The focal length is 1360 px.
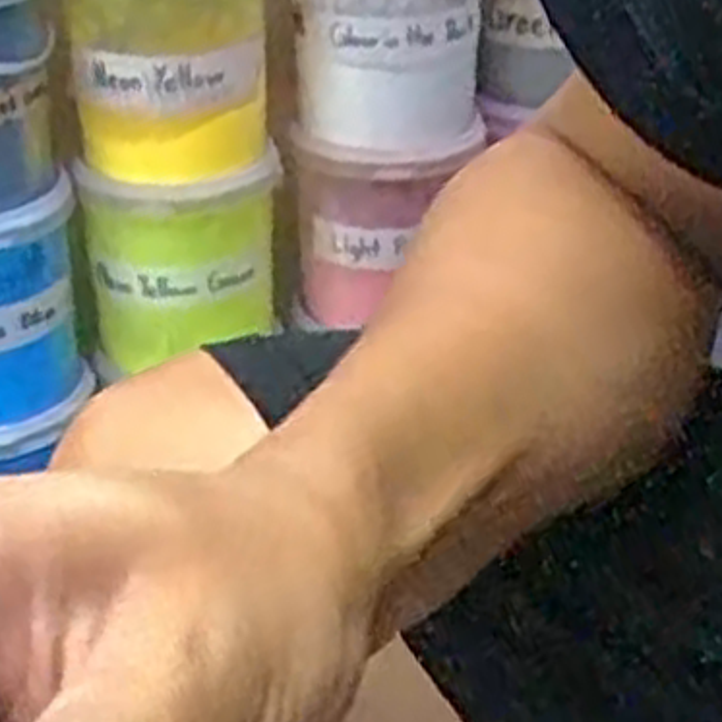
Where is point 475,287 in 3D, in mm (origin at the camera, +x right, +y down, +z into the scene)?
(27, -18, 325)

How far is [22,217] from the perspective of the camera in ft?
3.123

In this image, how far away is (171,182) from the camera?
1003 millimetres

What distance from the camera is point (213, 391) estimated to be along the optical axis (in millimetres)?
380

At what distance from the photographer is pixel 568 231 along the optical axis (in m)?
0.346

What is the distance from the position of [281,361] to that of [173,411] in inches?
1.41

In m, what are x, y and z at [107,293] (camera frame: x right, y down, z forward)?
(-0.195, -0.052, 1.046)

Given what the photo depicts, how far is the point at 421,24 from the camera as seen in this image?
999 mm

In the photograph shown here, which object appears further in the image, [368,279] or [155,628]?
[368,279]

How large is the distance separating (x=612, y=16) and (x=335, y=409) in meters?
0.150

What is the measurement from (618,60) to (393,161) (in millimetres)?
697

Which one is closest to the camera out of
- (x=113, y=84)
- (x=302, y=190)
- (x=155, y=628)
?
(x=155, y=628)

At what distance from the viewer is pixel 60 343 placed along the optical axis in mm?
1021

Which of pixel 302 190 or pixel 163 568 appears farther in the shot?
pixel 302 190

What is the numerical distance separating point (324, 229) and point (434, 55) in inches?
6.25

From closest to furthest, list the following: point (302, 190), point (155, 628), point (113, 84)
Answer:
point (155, 628) → point (113, 84) → point (302, 190)

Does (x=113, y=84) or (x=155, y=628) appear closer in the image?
(x=155, y=628)

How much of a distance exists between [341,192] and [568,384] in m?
0.735

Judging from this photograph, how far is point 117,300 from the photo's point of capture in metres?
1.048

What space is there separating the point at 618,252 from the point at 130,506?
0.647ft

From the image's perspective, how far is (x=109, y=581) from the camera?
187 mm

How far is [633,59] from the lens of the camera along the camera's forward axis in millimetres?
357

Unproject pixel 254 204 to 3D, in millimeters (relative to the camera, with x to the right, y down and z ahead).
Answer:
(-81, -120, 1032)
